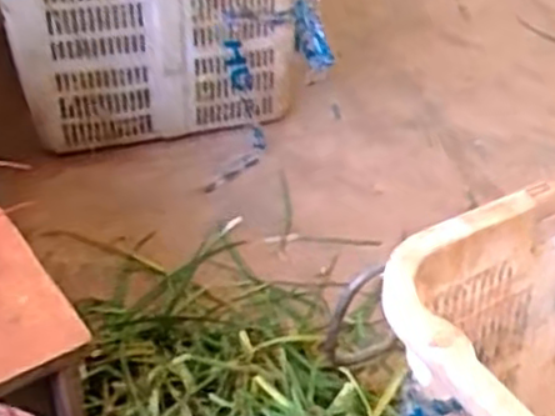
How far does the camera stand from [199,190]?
1.309 meters

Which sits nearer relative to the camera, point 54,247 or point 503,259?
point 503,259

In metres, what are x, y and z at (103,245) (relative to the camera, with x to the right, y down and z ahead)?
(-0.228, 0.048, 1.189)

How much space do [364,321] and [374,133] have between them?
1.565 feet

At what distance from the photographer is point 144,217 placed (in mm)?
1250

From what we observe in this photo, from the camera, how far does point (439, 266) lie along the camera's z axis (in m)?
0.661

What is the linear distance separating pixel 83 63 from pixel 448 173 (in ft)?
1.856

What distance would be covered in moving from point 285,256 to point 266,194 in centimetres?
9.6

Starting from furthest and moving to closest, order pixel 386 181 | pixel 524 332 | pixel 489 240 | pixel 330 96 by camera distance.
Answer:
pixel 330 96 → pixel 386 181 → pixel 524 332 → pixel 489 240

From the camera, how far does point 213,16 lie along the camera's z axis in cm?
126.0

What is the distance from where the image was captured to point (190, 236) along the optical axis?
3.967 feet

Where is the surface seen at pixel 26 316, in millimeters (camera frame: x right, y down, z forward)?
(-198, 87, 733)

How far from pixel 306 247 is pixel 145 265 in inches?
8.45

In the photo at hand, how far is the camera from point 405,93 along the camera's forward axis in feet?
4.962

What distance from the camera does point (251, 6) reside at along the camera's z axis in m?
1.277

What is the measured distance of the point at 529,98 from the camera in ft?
4.865

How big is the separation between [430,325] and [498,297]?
17.9 cm

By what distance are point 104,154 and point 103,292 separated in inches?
11.07

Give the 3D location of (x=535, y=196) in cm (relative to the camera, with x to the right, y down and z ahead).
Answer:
(21.8, -0.9, 69.2)

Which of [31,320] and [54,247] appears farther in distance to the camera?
[54,247]

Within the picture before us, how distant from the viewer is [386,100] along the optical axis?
1505mm

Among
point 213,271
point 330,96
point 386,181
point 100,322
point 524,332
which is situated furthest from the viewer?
point 330,96

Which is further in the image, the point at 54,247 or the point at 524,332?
the point at 54,247
